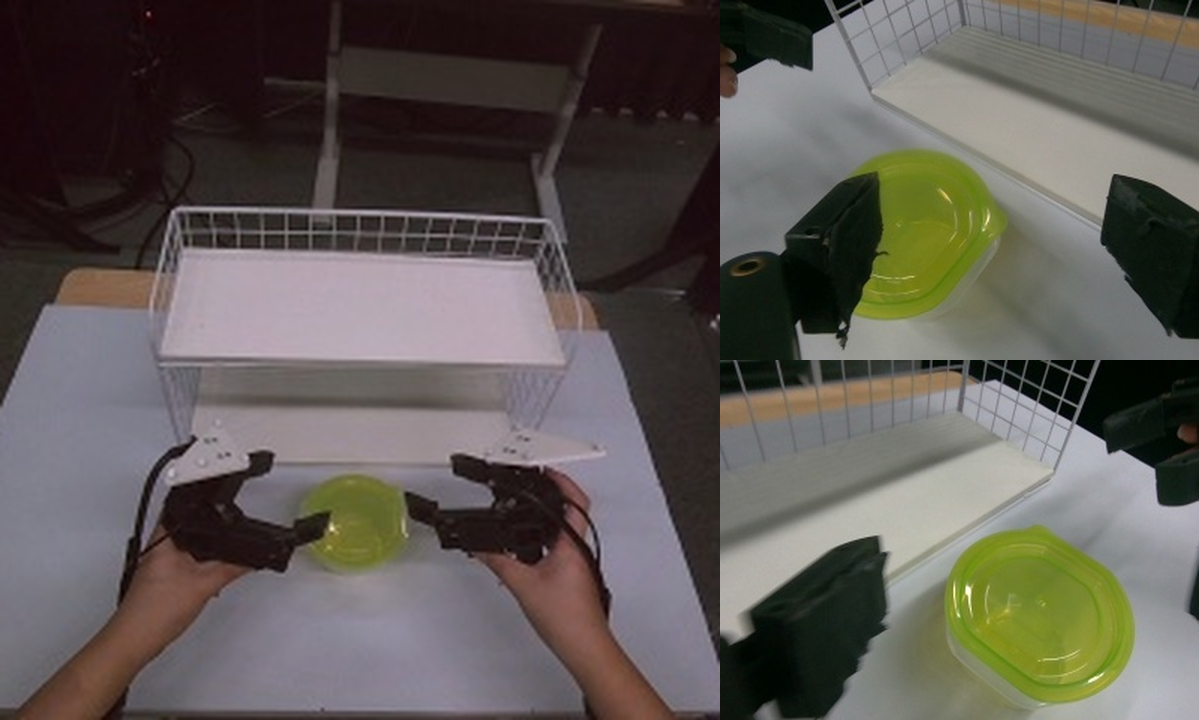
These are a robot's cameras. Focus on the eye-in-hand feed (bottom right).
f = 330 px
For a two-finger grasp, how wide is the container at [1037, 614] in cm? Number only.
10.1
